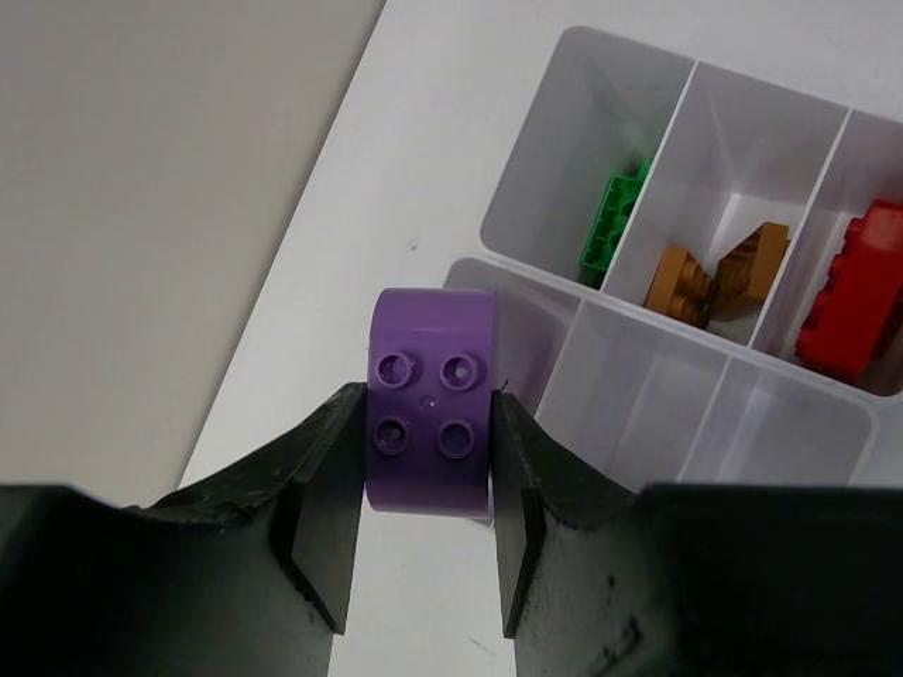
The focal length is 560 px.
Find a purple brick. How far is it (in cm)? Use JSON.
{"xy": [431, 373], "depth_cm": 13.9}
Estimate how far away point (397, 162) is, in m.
0.432
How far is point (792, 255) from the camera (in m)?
0.194
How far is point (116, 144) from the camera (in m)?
0.368
